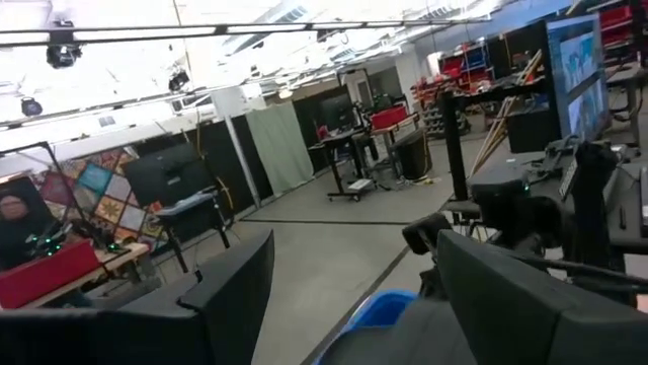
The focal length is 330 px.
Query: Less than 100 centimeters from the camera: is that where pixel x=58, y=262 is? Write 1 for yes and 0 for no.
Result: 0
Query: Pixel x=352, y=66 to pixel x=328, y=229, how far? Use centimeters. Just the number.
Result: 293.5
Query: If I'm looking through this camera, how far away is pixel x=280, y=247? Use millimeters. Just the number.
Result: 3969
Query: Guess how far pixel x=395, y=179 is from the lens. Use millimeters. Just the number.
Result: 4836
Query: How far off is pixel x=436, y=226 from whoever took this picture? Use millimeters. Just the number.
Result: 346
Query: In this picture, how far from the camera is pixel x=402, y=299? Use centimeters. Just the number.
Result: 68.6
